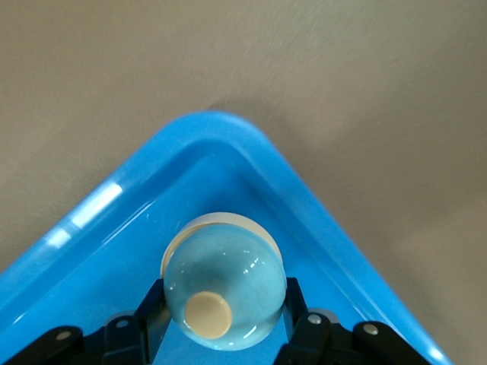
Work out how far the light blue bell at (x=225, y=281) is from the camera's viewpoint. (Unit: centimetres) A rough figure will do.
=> ~12 centimeters
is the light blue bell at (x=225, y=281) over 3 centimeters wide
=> Yes
